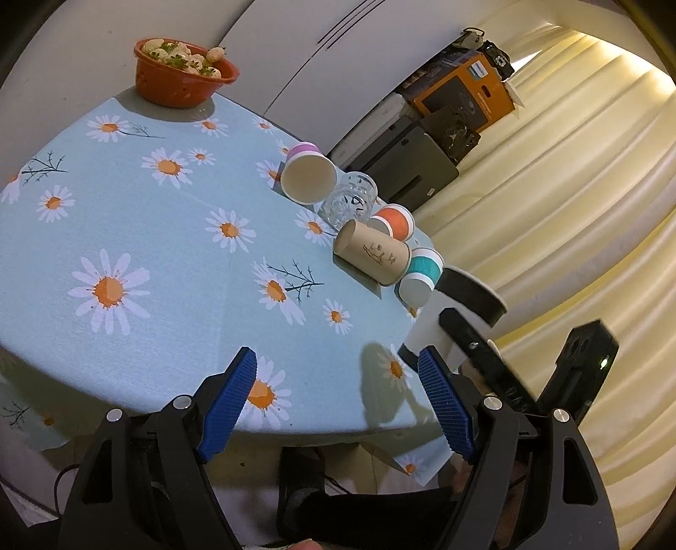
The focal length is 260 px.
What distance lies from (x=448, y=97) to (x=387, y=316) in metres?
1.356

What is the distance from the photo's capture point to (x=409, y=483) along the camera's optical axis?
71.5 centimetres

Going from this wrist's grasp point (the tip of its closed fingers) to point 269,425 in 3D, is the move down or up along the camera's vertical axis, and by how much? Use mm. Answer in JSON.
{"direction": "down", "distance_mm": 68}

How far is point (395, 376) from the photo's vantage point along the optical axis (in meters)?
0.297

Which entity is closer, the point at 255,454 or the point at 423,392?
the point at 423,392

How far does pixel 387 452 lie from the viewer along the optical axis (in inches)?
19.76

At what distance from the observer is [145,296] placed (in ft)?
0.485

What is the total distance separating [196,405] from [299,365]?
14.6 cm

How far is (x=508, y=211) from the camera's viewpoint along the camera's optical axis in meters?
1.001

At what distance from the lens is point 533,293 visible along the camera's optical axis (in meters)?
0.777

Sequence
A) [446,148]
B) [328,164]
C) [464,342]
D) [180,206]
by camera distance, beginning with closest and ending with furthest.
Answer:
[464,342] → [180,206] → [328,164] → [446,148]

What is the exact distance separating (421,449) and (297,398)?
0.451 m

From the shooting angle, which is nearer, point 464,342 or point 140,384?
point 140,384

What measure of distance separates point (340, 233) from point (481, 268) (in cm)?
93.9

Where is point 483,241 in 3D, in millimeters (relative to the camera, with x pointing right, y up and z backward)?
(679, 196, -1085)

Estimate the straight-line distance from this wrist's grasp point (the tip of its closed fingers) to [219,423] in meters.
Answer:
0.071

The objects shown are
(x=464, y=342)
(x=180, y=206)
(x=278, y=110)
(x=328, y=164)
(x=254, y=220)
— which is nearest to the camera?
(x=464, y=342)

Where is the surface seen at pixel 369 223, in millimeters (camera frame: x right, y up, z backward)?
(48, 92, -396)

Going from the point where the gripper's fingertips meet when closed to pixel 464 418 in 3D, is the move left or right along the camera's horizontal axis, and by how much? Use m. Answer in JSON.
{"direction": "right", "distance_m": 0.040}

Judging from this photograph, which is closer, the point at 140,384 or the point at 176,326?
the point at 140,384

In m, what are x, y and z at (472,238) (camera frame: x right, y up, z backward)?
(0.645, 0.213, -1.131)

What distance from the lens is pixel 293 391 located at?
196 millimetres

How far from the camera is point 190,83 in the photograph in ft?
0.720

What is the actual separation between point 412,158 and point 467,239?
1.575ft

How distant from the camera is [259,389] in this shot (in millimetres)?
177

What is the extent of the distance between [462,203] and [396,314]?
43.11 inches

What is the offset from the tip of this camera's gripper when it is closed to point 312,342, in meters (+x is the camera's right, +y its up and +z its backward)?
(-0.025, -0.020, -0.108)
